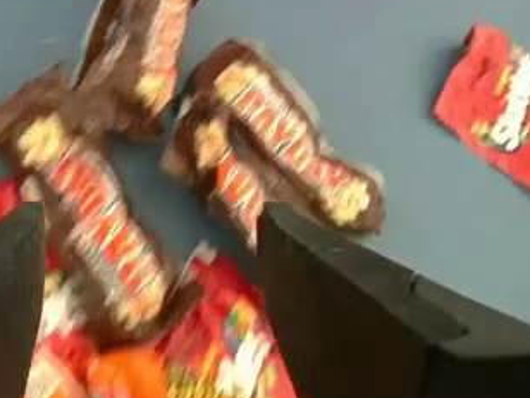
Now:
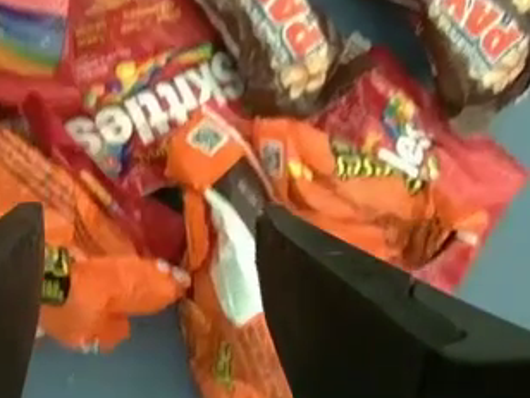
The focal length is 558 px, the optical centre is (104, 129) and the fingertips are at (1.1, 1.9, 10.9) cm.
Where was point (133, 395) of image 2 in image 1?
out of view
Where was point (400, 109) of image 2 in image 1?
[240, 316]
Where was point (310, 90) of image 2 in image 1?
[147, 318]
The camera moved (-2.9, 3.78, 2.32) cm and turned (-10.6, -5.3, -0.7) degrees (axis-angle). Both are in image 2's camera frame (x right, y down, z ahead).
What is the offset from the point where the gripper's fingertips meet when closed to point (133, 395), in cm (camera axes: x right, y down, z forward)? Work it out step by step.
In image 1: out of view, so can't triangulate
Depth by eye ≈ 14.3 cm
Right of the camera = (x - centre x) · depth / focal length = (133 - 104) · 14.3 / 558 = 0.7 cm
Down from the camera = (y - centre y) · depth / focal length = (395 - 129) · 14.3 / 558 = 6.8 cm
Offset = (right, down, depth) - fingertips = (0.7, 6.8, 14.3) - (1.1, 1.9, 10.9) = (-0.4, 4.9, 3.4) cm
Between the fingers? no
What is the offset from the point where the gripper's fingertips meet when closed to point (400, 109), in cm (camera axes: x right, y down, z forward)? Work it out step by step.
In image 1: (240, 316)
Lens distortion: small
Without the rotation = (240, 316) rotated by (10.6, 5.3, 0.7) degrees = (287, 212)
Shift in x = 287 - 400 = -113 px
Pixels from centre = 287 - 104 = 183 px
Depth = (focal length · move right - pixels from centre · move ahead) / shift = (558 · (-2.9) - 183 · 2.32) / (-113) = (-1618.2 - 424.56) / (-113) = -2042.76 / (-113) = 18.1 cm
Right of the camera = (x - centre x) · depth / focal length = (400 - 104) · 18.1 / 558 = 9.6 cm
Down from the camera = (y - centre y) · depth / focal length = (109 - 129) · 18.1 / 558 = -0.6 cm
Offset = (right, down, depth) - fingertips = (9.6, -0.6, 18.1) - (1.1, 1.9, 10.9) = (8.5, -2.5, 7.2) cm
Between the fingers? no
